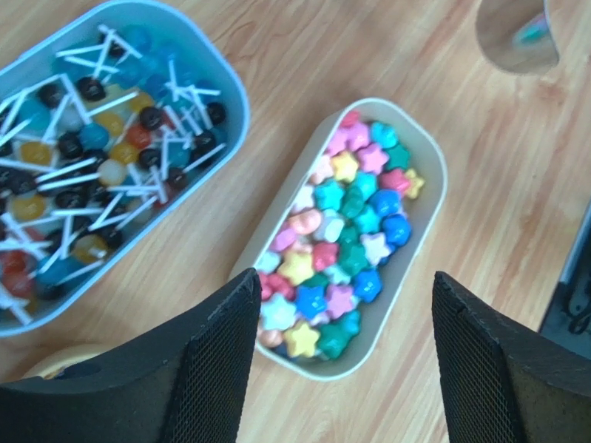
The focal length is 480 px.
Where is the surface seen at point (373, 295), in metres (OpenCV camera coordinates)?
(0.056, 0.052, 0.337)

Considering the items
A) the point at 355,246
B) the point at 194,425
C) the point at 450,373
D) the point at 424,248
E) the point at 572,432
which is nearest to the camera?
the point at 572,432

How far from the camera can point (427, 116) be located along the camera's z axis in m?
0.400

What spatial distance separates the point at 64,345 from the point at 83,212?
0.260ft

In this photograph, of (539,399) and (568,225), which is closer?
(539,399)

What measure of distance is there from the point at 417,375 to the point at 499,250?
0.142m

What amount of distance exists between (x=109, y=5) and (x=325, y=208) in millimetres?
175

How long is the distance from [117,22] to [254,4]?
10.1 cm

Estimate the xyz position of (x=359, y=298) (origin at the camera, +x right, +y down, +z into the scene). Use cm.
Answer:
(4.6, 5.5, 33.8)

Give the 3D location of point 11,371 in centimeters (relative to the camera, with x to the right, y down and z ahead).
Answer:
(-15.2, 8.1, 27.5)

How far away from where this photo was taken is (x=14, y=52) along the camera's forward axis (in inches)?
11.05

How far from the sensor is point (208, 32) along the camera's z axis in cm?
32.5

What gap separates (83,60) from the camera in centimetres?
27.0

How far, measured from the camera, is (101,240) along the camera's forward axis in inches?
10.84

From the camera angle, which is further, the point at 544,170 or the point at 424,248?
the point at 544,170

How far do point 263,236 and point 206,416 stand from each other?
0.682 ft

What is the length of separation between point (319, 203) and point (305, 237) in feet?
0.087

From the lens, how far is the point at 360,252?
331mm

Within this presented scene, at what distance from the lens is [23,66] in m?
0.249

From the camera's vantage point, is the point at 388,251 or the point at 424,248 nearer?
the point at 388,251

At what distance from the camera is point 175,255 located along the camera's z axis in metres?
0.312

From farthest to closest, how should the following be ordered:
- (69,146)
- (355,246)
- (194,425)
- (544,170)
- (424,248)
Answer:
(544,170)
(424,248)
(355,246)
(69,146)
(194,425)

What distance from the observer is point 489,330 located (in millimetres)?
93
